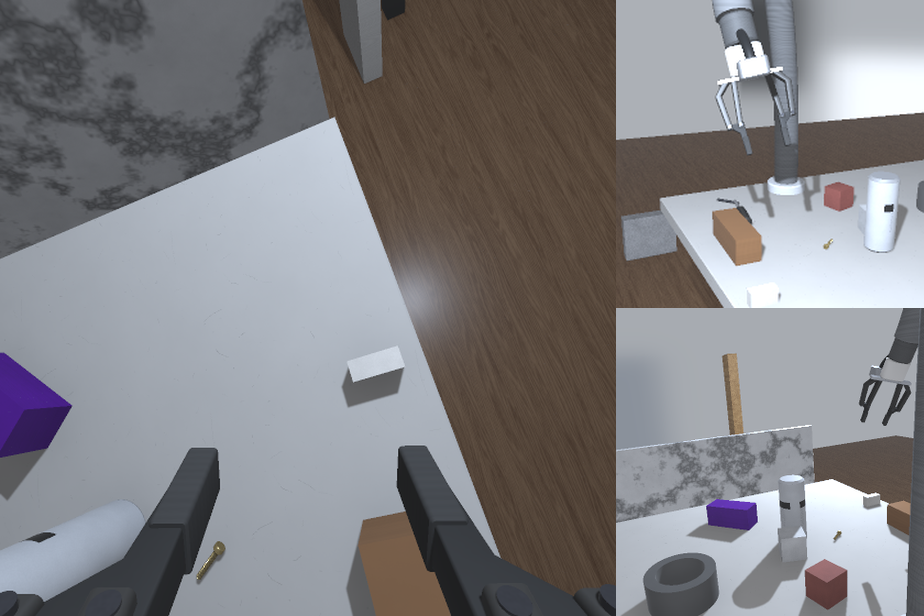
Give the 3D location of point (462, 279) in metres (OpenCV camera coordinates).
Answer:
(0.489, -0.089, 1.149)

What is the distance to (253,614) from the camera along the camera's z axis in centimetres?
28.9

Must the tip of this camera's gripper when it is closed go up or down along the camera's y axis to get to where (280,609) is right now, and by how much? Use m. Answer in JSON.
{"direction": "down", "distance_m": 0.195}

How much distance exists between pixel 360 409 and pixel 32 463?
32.8 cm

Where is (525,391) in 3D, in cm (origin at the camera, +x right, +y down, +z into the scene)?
(63.0, 24.4, 105.2)

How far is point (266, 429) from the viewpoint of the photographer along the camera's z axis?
31.5 centimetres

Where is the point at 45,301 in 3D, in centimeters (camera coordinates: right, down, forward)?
(-28.4, -0.7, 39.2)

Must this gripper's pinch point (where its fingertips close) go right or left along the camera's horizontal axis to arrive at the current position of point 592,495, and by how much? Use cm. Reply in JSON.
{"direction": "right", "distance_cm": 76.1}

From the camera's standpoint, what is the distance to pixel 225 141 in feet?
1.771

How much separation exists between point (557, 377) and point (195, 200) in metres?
1.111

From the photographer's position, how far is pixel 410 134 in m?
1.280

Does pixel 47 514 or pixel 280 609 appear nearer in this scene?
pixel 280 609

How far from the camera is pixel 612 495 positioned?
0.962 meters

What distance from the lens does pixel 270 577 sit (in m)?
0.291

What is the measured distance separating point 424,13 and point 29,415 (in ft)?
5.677

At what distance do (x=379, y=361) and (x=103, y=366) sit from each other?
27.2cm

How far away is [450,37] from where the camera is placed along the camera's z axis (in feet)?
4.327

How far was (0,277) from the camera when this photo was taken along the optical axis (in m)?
0.413

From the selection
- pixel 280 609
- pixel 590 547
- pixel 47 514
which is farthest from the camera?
pixel 590 547

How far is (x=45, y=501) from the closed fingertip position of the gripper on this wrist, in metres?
0.384

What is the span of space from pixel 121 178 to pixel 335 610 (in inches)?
23.27

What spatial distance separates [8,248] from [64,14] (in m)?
0.448

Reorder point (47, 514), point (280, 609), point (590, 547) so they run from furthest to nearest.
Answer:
point (590, 547) → point (47, 514) → point (280, 609)

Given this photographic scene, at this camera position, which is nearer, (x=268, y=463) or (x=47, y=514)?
(x=268, y=463)

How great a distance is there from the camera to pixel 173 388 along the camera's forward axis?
13.41 inches

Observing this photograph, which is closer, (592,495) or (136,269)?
(136,269)

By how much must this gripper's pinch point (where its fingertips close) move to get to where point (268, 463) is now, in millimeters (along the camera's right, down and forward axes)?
(-34, 91, 214)
